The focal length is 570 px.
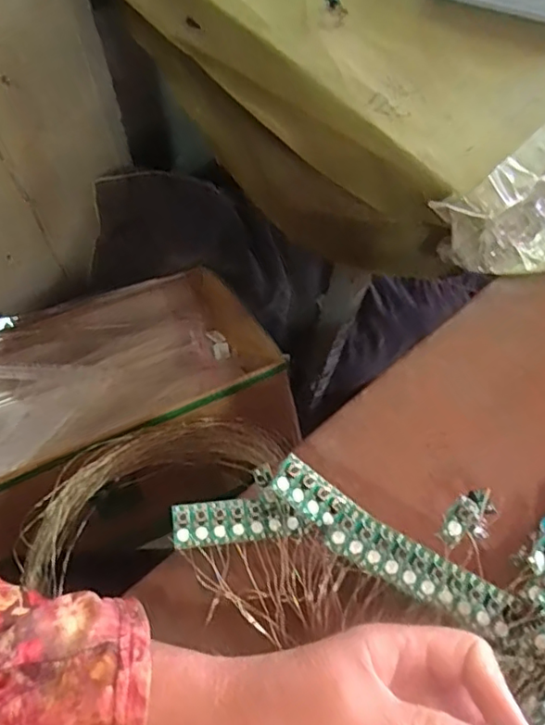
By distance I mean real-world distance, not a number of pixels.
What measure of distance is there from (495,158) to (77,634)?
36.8 centimetres

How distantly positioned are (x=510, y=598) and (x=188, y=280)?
2.071 feet

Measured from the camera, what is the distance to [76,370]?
816mm

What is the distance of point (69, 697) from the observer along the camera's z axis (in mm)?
238

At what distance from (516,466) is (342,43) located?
323mm

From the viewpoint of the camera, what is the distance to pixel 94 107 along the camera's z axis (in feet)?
2.287

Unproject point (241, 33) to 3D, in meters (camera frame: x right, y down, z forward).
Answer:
(-0.024, -0.257, 0.435)

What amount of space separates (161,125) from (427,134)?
807 mm

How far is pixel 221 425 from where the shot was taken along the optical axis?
58.7cm

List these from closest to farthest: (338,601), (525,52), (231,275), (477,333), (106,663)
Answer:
(106,663)
(338,601)
(477,333)
(525,52)
(231,275)

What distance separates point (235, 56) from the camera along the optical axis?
442 mm

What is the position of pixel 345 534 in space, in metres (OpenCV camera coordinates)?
(0.033, 0.080, 0.275)

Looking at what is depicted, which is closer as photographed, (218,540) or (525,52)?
(218,540)

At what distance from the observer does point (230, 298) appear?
83.1 centimetres

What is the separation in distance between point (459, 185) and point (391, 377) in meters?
0.136

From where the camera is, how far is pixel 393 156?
1.232 feet

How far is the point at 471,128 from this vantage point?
1.277 feet

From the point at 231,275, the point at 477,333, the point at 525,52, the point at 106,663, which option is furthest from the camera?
the point at 231,275

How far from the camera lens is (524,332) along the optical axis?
1.228 feet

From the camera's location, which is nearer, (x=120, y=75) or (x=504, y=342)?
(x=504, y=342)

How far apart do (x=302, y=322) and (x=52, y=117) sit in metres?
0.435

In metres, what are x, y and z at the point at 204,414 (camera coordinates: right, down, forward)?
(-0.071, 0.053, 0.587)
